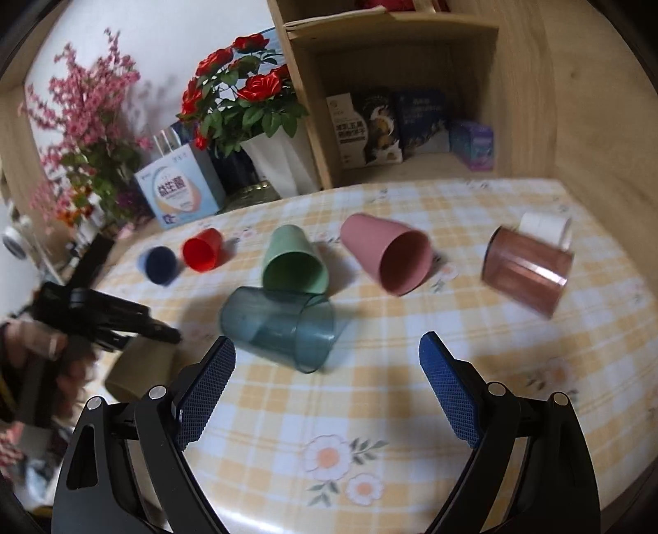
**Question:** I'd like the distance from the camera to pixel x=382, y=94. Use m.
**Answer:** about 0.536 meters

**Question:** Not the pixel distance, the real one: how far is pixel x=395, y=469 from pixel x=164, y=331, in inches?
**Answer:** about 10.3 inches

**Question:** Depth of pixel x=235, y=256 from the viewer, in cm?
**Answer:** about 42.0 centimeters

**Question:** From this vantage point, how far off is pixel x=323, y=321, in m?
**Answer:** about 0.234 meters

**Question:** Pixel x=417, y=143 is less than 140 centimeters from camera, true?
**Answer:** yes

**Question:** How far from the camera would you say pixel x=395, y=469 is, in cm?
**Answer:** about 13.9 centimeters

